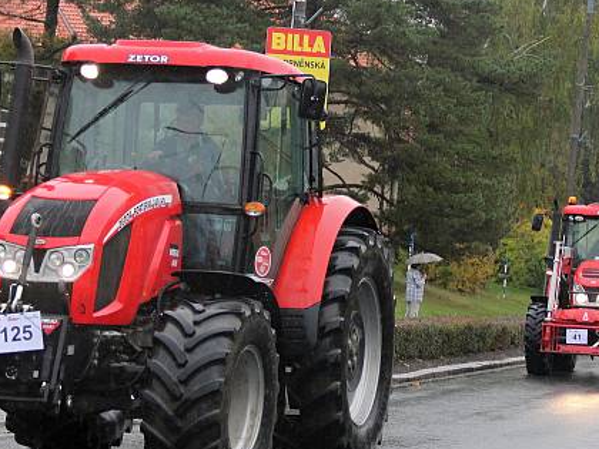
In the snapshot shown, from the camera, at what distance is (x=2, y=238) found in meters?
9.27

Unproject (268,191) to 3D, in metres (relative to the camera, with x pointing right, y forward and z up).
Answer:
(-0.21, 10.38, 0.22)

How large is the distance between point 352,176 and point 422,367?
37244mm

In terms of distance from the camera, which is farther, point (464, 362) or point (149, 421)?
point (464, 362)

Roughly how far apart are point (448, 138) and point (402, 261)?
17.7 ft

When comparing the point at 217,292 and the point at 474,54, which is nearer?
the point at 217,292

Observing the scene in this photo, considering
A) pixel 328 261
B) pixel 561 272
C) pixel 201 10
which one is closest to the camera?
pixel 328 261

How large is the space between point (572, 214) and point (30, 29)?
19.6 m

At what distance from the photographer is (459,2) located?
3559 centimetres

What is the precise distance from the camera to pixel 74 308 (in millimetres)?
9017

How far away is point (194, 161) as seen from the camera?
1009 centimetres

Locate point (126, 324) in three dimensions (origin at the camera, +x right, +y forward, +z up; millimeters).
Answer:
(-1053, 9296, -607)

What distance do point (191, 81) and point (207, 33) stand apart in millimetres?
21193

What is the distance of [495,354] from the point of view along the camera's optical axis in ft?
91.9

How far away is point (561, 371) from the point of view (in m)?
25.0

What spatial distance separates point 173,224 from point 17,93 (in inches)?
51.4

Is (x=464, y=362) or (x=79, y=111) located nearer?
(x=79, y=111)

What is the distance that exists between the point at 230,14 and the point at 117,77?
71.8 ft

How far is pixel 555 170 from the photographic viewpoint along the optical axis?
50.7 meters

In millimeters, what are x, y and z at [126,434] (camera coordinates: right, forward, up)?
(-1420, 12541, -1720)

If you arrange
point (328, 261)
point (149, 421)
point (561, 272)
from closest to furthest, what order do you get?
point (149, 421)
point (328, 261)
point (561, 272)

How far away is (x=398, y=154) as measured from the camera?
118 feet

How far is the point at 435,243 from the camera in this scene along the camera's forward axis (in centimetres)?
3768
